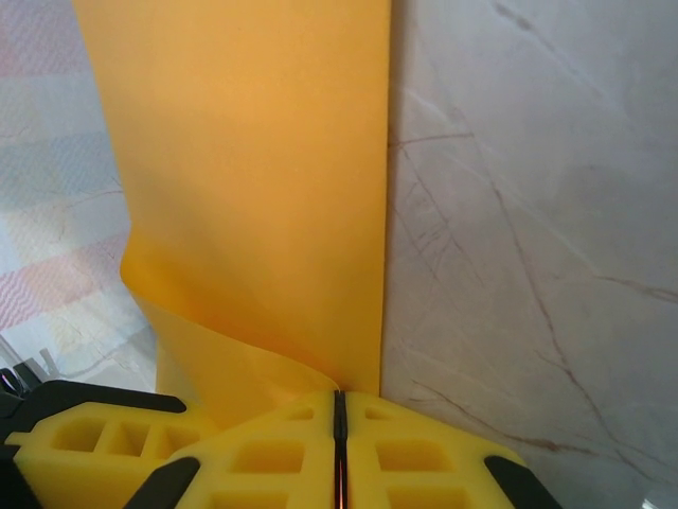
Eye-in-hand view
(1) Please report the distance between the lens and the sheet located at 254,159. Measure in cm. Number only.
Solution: 8.0
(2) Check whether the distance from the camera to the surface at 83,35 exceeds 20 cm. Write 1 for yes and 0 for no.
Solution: 0
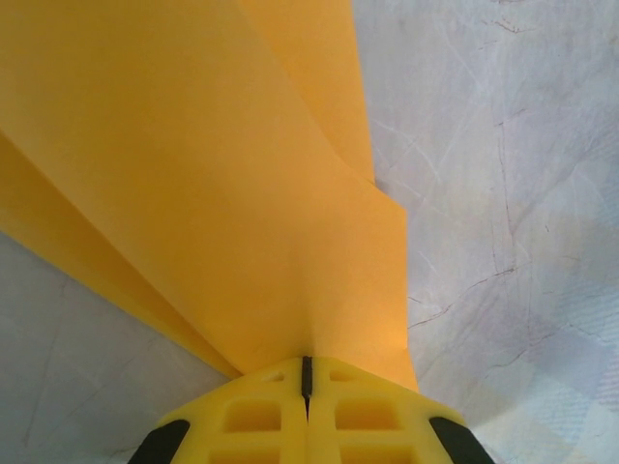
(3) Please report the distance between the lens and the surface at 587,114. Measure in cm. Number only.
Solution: 13.5
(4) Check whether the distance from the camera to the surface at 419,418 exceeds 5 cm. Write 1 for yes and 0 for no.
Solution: 1
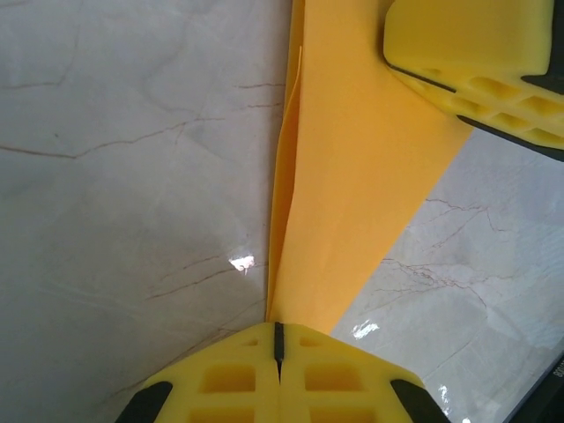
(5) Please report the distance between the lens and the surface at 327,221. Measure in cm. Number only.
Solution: 9.7
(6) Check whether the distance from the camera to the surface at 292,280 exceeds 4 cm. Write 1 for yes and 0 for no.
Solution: 1
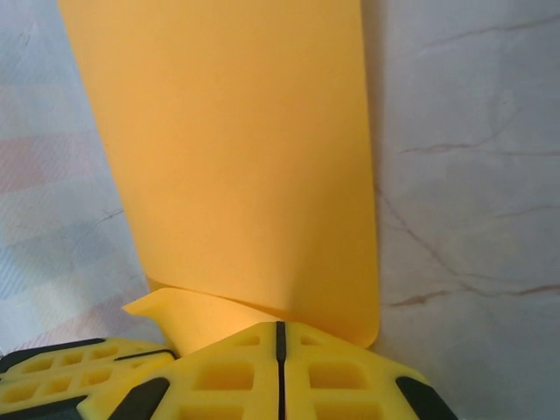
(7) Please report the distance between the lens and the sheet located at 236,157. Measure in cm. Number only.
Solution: 8.6
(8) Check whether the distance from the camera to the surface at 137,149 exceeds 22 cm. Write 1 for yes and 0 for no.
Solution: 0
